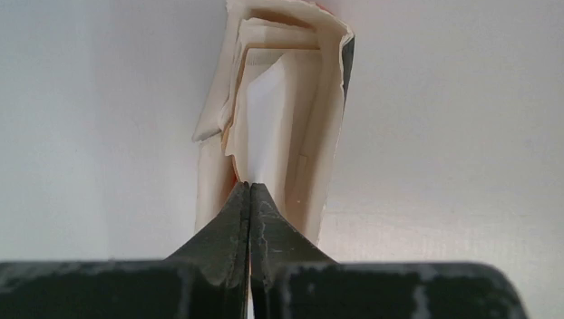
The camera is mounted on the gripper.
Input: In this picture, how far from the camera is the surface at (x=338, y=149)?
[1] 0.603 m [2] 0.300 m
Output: 2
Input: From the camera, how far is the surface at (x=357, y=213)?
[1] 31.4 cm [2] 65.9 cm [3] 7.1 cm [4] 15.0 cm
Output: 1
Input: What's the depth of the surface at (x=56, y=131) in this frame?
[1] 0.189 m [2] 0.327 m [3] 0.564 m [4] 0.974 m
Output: 2
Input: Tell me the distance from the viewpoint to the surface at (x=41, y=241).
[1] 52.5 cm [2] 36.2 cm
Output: 2
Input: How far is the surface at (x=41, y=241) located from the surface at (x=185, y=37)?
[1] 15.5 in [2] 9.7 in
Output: 2
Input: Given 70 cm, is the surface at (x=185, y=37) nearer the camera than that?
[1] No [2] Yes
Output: 2
